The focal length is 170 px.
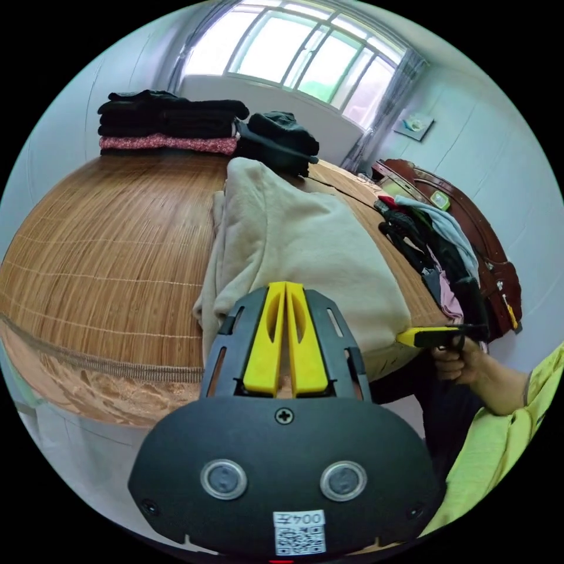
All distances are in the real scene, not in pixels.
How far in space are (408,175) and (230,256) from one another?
2.83 m

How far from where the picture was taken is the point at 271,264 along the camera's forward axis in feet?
0.69

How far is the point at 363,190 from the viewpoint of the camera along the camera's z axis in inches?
53.76

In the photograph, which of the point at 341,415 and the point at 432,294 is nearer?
the point at 341,415

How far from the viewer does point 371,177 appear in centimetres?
214.9

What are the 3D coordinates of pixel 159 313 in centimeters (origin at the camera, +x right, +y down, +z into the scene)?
(-16.3, 3.3, 18.0)

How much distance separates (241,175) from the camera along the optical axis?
0.23 meters

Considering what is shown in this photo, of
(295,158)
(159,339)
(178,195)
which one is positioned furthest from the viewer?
(295,158)

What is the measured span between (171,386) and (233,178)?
0.30 m

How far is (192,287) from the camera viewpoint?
0.22 m

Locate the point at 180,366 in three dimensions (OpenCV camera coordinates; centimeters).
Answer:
(-12.0, 9.1, 15.9)

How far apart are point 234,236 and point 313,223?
17.4 cm

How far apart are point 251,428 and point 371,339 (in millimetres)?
229

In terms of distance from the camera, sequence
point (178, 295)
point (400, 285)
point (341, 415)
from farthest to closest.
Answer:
point (400, 285) → point (178, 295) → point (341, 415)

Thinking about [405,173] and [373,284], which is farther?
[405,173]

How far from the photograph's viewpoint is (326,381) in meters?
0.06

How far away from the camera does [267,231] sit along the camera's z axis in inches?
9.00

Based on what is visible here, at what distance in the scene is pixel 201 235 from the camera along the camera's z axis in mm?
283

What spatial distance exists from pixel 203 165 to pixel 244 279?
58.9 centimetres

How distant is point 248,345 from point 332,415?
1.92 inches

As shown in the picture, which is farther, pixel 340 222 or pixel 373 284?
pixel 340 222

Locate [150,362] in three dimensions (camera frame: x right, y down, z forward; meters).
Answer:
(-0.156, 0.087, 0.144)

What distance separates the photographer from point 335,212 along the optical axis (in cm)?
36.7
